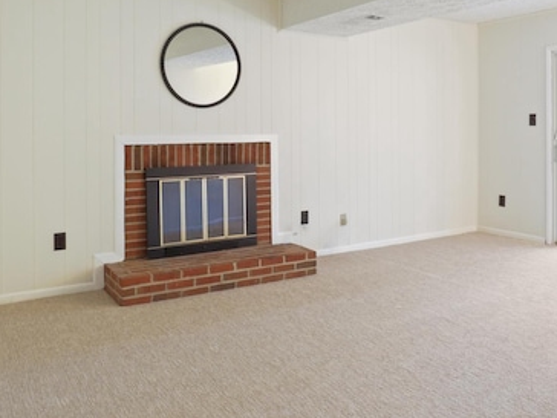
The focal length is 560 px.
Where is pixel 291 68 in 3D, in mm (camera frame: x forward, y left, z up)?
(4946, -120, 1265)

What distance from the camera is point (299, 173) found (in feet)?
16.7

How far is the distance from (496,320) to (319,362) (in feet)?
4.07

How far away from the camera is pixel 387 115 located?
5570 mm

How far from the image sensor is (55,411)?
8.22ft

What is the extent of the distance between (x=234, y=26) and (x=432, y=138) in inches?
98.8

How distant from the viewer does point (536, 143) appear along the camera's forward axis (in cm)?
557

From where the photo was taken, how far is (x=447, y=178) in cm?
606

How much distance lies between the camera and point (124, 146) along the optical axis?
4.29 meters

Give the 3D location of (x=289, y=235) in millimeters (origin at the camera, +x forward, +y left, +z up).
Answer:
(5054, -111, -220)

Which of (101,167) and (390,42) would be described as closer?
(101,167)

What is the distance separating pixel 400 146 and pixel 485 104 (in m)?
1.28

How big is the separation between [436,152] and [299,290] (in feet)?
8.63

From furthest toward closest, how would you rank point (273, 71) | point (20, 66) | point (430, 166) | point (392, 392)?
point (430, 166) → point (273, 71) → point (20, 66) → point (392, 392)

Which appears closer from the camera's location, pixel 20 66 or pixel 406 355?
pixel 406 355

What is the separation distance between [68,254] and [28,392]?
5.43ft

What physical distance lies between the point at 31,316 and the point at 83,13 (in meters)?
2.10

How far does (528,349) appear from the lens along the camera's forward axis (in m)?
2.99

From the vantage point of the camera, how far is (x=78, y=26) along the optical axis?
404 cm

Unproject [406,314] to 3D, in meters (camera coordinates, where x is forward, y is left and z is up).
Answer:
(3.60, -0.81, -0.66)

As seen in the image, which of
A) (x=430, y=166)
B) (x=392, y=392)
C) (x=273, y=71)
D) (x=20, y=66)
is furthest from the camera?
(x=430, y=166)

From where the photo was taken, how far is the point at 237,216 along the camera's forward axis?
4.74 meters
